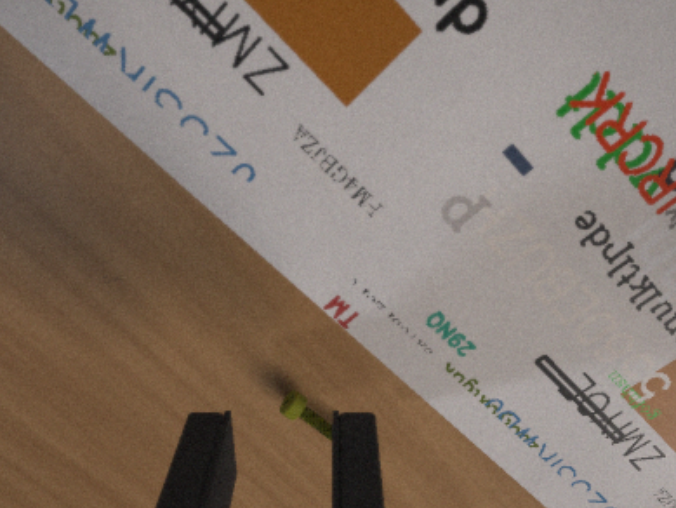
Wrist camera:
Operator: Using depth, how far is the bolt at (299,407) from point (610,108) in centimeters? Digits only.
Robot: 7.9
Operator: What distance is the bolt at (299,407) from the camera at in centimeters? Digits only.
Robot: 11.9
Operator: Determine the distance from point (421,171) to point (188,96). Use centimeters. Digits only.
Robot: 4.2
